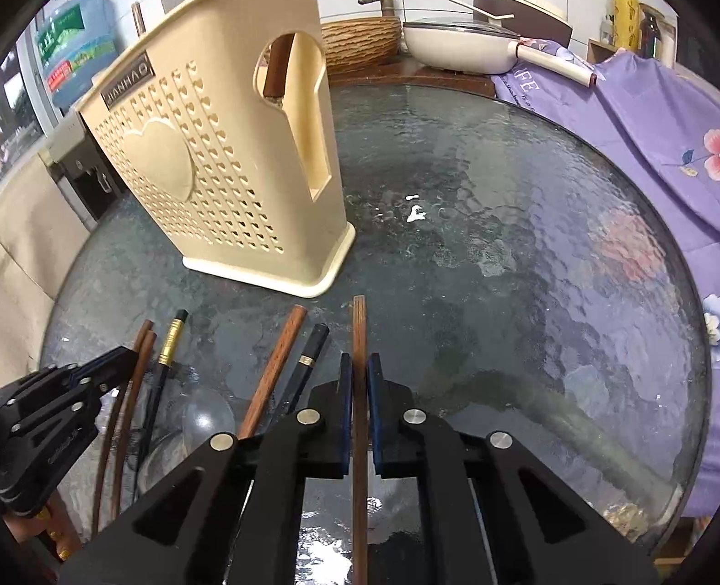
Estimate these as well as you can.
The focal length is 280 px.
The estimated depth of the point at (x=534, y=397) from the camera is 4.5 inches.
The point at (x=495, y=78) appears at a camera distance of 16.8 inches.
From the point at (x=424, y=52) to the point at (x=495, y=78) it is 6.5 inches.
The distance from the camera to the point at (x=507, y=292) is 5.9 inches.
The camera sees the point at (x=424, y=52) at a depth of 17.2 inches.
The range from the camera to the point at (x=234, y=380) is 5.5 inches.
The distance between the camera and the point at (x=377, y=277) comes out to 6.6 inches.
